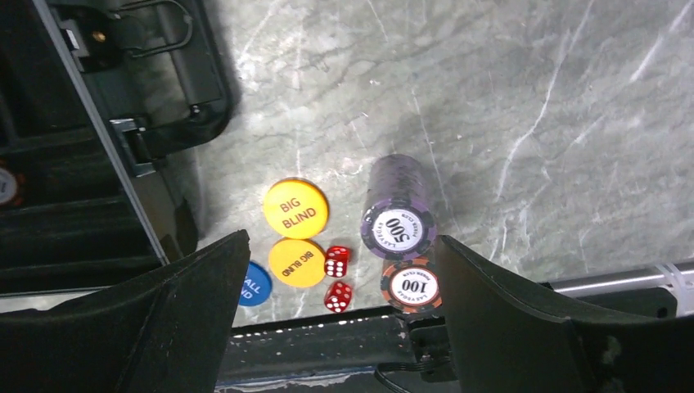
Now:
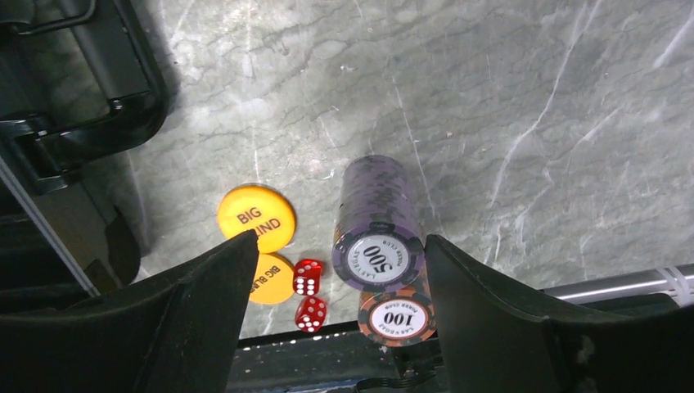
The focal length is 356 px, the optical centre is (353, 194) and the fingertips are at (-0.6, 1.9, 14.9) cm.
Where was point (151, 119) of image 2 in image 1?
[218, 122]
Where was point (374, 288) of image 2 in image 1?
[394, 256]
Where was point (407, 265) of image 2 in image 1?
[421, 236]
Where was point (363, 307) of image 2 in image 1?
[385, 274]
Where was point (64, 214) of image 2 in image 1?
[148, 195]
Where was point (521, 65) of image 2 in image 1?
[518, 79]
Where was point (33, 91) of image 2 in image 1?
[134, 99]
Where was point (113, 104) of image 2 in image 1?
[192, 108]
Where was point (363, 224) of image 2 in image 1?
[386, 200]
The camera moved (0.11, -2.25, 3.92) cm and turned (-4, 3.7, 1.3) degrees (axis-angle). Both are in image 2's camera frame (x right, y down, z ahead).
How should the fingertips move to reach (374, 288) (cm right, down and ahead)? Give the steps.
Same point in image 1: (394, 256)
Lens distortion: small
Without the rotation = (394, 256) rotated by (4, -3.7, -1.3) degrees = (372, 230)
Shift in y = 230 - 288 = -58 px
Pixels from centre = 230 - 194 = 36 px
Depth = (focal length × move down - pixels from centre × move ahead) / shift = (356 × (-2.25) - 36 × 3.92) / (-58) = (-801 - 141.12) / (-58) = -942.12 / (-58) = 16.2 cm
Right of the camera = (x - centre x) × depth / focal length = (374 - 353) × 16.2 / 356 = 1.0 cm
Down from the camera = (y - centre y) × depth / focal length = (288 - 194) × 16.2 / 356 = 4.3 cm
Offset = (right, down, depth) - fingertips = (1.0, 4.3, 16.2) - (-0.6, 1.9, 14.9) = (1.6, 2.4, 1.3) cm
Between the fingers? no
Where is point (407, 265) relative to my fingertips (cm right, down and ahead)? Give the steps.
Same point in image 1: (421, 236)
Lens distortion: small
Without the rotation = (421, 236) rotated by (4, -3.7, -1.3) degrees = (398, 209)
Shift in y = 209 - 265 = -56 px
Pixels from centre = 209 - 194 = 15 px
Depth = (focal length × move down - pixels from centre × move ahead) / shift = (356 × (-2.25) - 15 × 3.92) / (-56) = (-801 - 58.8) / (-56) = -859.8 / (-56) = 15.4 cm
Right of the camera = (x - centre x) × depth / focal length = (407 - 353) × 15.4 / 356 = 2.3 cm
Down from the camera = (y - centre y) × depth / focal length = (265 - 194) × 15.4 / 356 = 3.1 cm
Offset = (right, down, depth) - fingertips = (2.3, 3.1, 15.4) - (-0.6, 1.9, 14.9) = (2.9, 1.2, 0.5) cm
Between the fingers? maybe
